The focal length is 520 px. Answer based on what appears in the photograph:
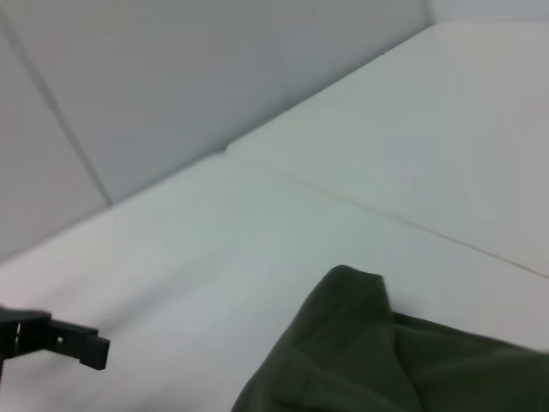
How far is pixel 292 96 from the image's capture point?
3.319 feet

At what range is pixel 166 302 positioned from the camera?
0.577 m

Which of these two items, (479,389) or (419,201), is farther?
(419,201)

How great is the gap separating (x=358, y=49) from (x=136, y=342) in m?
0.772

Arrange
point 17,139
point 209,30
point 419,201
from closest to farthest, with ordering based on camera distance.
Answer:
point 419,201 → point 17,139 → point 209,30

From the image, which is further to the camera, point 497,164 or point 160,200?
point 160,200

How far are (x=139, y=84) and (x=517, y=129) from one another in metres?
0.560

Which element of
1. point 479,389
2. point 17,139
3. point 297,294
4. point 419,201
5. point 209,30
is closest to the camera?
point 479,389

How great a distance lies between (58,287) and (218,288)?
0.233m

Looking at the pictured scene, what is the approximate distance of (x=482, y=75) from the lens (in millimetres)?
857

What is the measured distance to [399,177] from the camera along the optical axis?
0.665m

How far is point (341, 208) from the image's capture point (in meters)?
0.640

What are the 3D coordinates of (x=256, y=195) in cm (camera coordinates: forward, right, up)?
(73.3, -3.3, 1.8)

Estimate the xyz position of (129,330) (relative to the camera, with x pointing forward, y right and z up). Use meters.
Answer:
(0.554, -0.158, -0.129)

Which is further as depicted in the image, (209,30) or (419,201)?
(209,30)

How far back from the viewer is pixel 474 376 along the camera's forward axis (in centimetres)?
39.0

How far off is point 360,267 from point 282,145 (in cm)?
36.8

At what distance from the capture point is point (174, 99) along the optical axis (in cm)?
87.3

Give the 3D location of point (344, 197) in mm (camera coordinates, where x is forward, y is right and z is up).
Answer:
(660, 83, 13)

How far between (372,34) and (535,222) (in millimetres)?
678

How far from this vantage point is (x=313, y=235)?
60.9 centimetres

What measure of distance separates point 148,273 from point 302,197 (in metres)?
0.219

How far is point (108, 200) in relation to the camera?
0.855 m
